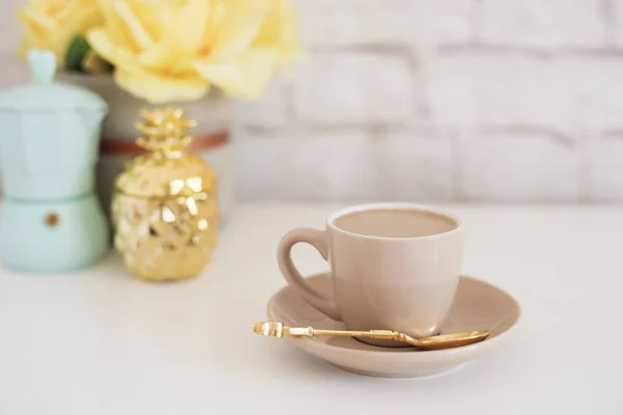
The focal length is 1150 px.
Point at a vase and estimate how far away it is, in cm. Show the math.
Position in the image: (128, 135)
Endpoints: (57, 77), (232, 156)
Apparent size = sqrt((232 - 57)**2 + (156 - 77)**2) = 192 px
Actual size ~ 14.5 cm
Distance from the camera = focal length * actual size / apparent size = 1150 * 14.5 / 192 = 86.8 cm
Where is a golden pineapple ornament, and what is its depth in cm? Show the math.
Position in the image: (166, 203)
Endpoints: (164, 278), (168, 108)
Apparent size = sqrt((168 - 164)**2 + (278 - 108)**2) = 170 px
Actual size ~ 11.6 cm
Distance from the camera = focal length * actual size / apparent size = 1150 * 11.6 / 170 = 78.5 cm
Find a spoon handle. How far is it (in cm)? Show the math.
Position in the image: (344, 333)
Endpoints: (283, 329), (404, 335)
Apparent size = sqrt((404 - 283)**2 + (335 - 329)**2) = 121 px
Actual size ~ 6.7 cm
Distance from the camera = focal length * actual size / apparent size = 1150 * 6.7 / 121 = 63.7 cm
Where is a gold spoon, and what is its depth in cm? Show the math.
Position in the image: (374, 334)
Endpoints: (253, 328), (482, 340)
Apparent size = sqrt((482 - 253)**2 + (340 - 328)**2) = 229 px
Actual size ~ 12.7 cm
Distance from the camera = focal length * actual size / apparent size = 1150 * 12.7 / 229 = 63.8 cm
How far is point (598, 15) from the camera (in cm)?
98.3
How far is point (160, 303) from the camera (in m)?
0.752
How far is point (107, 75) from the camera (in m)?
0.855
